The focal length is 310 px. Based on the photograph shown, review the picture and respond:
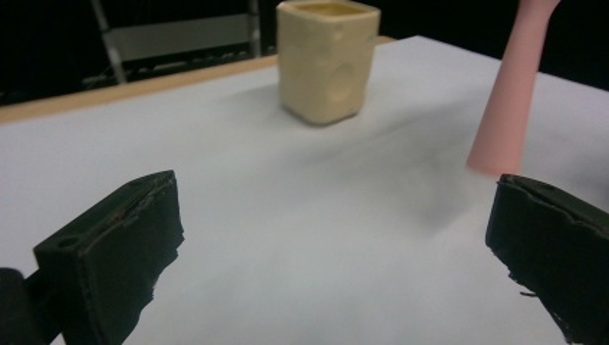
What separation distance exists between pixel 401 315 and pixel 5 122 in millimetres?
457

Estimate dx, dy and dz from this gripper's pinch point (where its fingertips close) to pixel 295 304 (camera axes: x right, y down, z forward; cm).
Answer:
(-1.5, 6.9, 6.8)

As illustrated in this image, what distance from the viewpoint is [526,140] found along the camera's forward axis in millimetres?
342

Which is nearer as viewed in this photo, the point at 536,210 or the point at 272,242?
the point at 536,210

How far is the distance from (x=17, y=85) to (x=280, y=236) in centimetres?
179.3

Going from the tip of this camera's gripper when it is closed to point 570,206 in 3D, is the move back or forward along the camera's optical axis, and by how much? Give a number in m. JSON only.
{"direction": "back", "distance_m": 0.044}

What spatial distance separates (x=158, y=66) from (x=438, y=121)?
1949mm

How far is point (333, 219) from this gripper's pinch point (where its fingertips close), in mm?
126

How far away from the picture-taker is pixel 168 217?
8.3 centimetres

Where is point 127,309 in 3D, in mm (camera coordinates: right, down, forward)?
(-38, 29, 66)

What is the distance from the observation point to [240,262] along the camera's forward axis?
0.203m

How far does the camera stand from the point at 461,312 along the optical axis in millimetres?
183

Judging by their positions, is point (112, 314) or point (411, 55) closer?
point (112, 314)

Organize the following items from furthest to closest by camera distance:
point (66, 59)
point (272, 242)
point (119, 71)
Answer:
1. point (119, 71)
2. point (66, 59)
3. point (272, 242)

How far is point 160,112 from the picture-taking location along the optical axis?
1.165ft

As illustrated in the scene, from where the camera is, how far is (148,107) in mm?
364

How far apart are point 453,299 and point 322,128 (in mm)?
210

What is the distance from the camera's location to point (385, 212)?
0.804 feet

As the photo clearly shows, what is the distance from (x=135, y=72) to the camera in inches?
68.55

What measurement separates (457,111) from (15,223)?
0.446 m

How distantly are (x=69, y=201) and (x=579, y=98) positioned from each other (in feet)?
2.025

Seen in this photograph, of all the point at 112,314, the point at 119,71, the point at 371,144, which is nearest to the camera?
the point at 112,314

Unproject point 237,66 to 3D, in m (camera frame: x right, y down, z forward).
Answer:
(-0.114, -0.180, 0.530)

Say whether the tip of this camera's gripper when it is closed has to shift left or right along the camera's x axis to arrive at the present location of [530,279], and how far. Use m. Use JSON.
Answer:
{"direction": "right", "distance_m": 0.047}

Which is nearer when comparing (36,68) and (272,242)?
(272,242)

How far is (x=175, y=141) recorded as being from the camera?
1.014 feet

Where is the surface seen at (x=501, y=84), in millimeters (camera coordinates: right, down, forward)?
(122, -55, 191)
